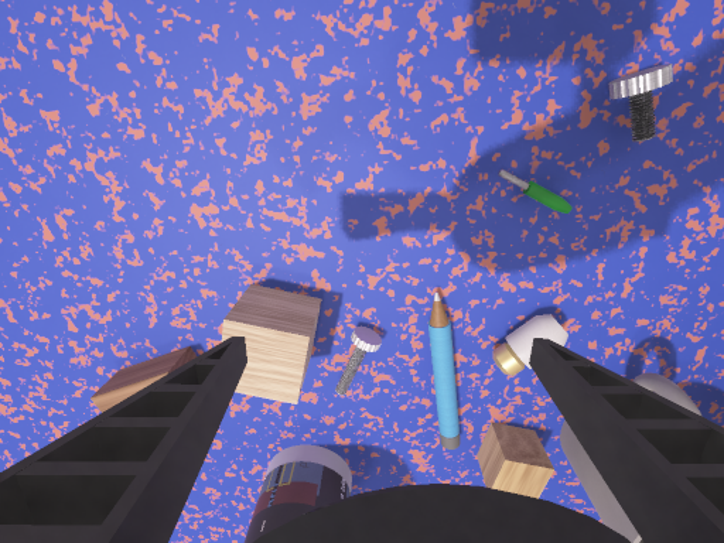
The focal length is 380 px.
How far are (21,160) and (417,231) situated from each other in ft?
0.751

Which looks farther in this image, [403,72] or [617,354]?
[617,354]

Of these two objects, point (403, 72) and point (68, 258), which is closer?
point (403, 72)

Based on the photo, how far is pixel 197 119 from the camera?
0.667ft

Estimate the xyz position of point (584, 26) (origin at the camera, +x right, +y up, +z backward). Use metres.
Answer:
(0.106, 0.117, -0.181)

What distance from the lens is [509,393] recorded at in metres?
0.261

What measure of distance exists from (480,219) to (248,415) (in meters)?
0.211

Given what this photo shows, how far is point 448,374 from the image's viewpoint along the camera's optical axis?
241 millimetres

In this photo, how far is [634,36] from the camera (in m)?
0.181

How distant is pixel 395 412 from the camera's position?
271mm

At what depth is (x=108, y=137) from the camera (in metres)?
0.209

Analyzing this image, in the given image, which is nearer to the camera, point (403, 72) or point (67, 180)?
point (403, 72)

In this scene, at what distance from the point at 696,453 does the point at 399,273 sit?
0.521 ft

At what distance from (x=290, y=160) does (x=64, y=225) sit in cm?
14.5

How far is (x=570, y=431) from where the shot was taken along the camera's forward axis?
259 millimetres

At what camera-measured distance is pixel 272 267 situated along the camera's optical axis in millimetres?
234

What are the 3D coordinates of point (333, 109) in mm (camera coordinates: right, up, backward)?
(-15, 85, -199)

